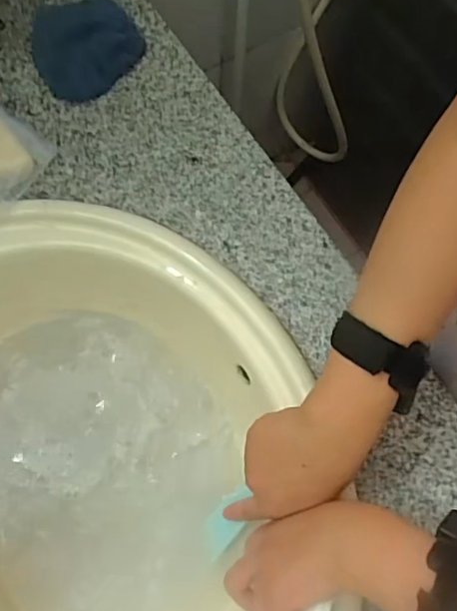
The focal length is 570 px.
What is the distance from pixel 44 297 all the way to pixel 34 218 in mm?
85

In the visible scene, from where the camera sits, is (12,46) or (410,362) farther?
(12,46)

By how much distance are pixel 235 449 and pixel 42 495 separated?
187 millimetres

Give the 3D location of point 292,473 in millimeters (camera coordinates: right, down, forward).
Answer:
(47, 122, 417)

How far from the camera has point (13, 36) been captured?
60.2 centimetres

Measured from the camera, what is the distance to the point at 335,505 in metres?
0.406

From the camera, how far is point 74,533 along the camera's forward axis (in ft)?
1.742

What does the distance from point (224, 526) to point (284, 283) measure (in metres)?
0.233

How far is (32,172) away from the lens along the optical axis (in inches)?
21.38

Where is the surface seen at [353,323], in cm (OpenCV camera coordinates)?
(8.5, 1.2, 38.9)

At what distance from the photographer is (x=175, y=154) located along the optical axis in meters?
0.568

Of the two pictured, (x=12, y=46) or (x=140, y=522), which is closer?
(x=140, y=522)

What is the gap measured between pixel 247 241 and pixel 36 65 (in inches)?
11.68

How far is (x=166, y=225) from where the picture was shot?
54.7cm

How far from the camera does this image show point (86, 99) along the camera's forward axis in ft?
1.901

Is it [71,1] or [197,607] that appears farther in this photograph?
[71,1]

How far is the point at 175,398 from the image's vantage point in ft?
1.881

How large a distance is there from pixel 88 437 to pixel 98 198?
0.235m

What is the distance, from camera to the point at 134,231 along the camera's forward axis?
0.534 metres

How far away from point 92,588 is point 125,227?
0.330 metres

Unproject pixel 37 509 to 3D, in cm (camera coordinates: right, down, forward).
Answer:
(-17.8, 19.0, 53.3)

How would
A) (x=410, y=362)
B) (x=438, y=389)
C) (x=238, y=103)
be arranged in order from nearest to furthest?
(x=410, y=362)
(x=438, y=389)
(x=238, y=103)

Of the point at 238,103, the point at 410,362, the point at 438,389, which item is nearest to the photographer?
the point at 410,362
